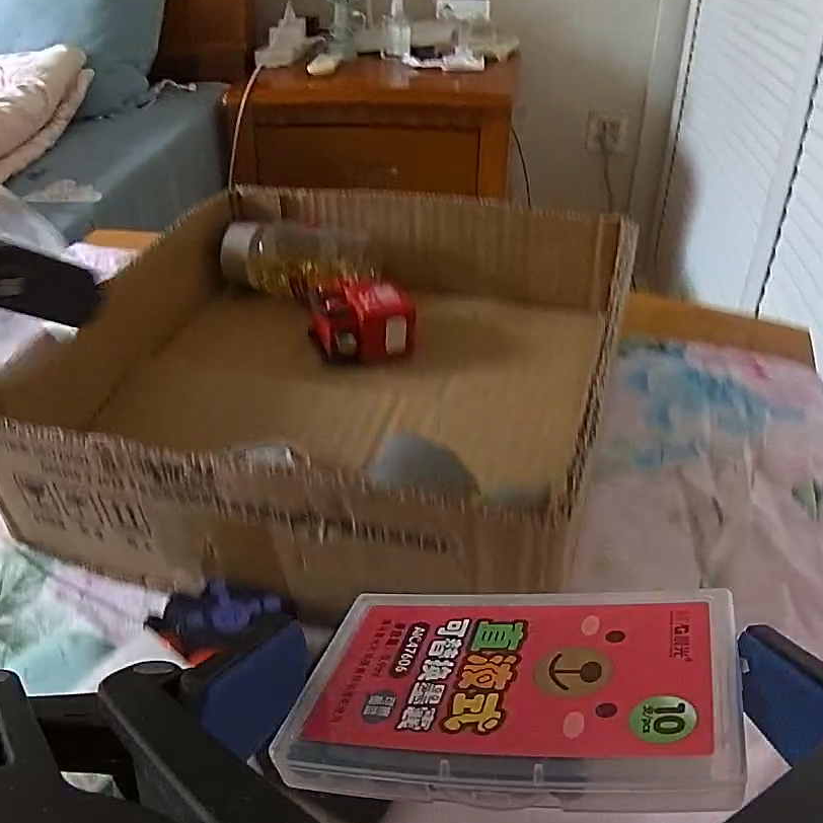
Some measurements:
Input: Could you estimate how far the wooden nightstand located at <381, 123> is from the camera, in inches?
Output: Close to 43.8 inches.
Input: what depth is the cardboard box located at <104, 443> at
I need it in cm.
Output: Roughly 23.6 centimeters.
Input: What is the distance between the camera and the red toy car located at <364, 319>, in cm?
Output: 37.3 centimeters from the camera.
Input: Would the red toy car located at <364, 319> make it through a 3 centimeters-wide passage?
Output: no
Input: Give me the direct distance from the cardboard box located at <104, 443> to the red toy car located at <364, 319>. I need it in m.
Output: Around 0.165 meters.
